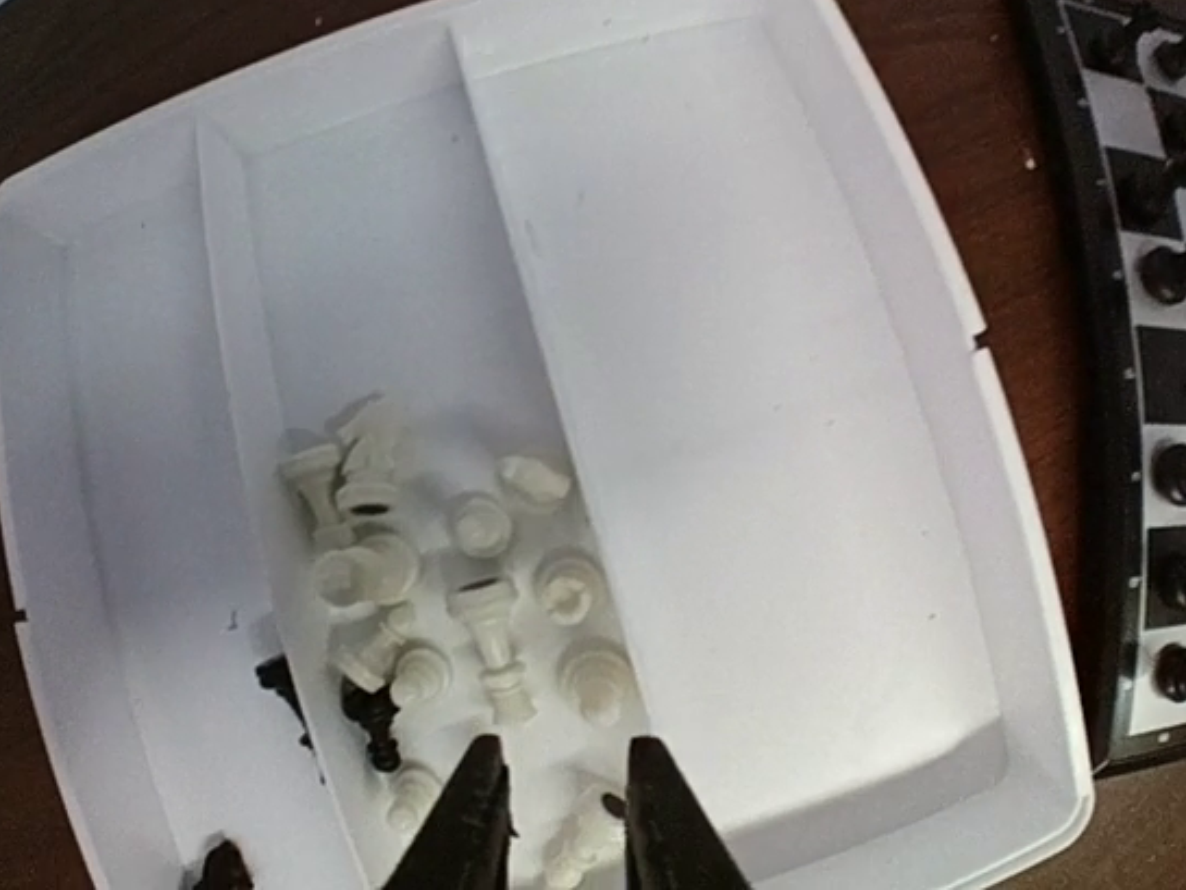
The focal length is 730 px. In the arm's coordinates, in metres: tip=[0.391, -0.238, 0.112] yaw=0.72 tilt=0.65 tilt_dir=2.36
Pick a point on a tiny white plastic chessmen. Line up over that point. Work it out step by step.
Tiny white plastic chessmen: pixel (569, 584)
Going straight down, the gripper lands at: (587, 671)
Gap right in the image: about -0.004 m
Gap up in the image: about 0.024 m
Image right, in the arm's axes = (cos(yaw), sin(yaw)) = (cos(0.72), sin(0.72)) = (0.752, 0.659)
Image up, in the arm's axes = (-sin(yaw), cos(yaw)) = (-0.659, 0.752)
Move = gap right * image right + gap up * image up = -0.004 * (0.752, 0.659) + 0.024 * (-0.659, 0.752) = (-0.019, 0.015) m
Target = tip + move = (0.391, -0.238) + (-0.019, 0.015) = (0.372, -0.223) m
Distance to move = sqrt((-0.019)^2 + 0.015^2) = 0.024 m
Lined up to begin with (within 0.02 m)? 0.024 >= 0.02, so no
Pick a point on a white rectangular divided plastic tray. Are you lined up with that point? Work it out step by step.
White rectangular divided plastic tray: pixel (597, 209)
Going straight down, the gripper lands at: (587, 671)
Gap right in the image: about 0.002 m
Gap up in the image: about 0.128 m
Image right, in the arm's axes = (cos(yaw), sin(yaw)) = (cos(0.72), sin(0.72)) = (0.752, 0.659)
Image up, in the arm's axes = (-sin(yaw), cos(yaw)) = (-0.659, 0.752)
Move = gap right * image right + gap up * image up = 0.002 * (0.752, 0.659) + 0.128 * (-0.659, 0.752) = (-0.083, 0.098) m
Target = tip + move = (0.391, -0.238) + (-0.083, 0.098) = (0.308, -0.140) m
Distance to move = sqrt((-0.083)^2 + 0.098^2) = 0.128 m
Lined up (within 0.02 m)? 0.128 >= 0.02, so no
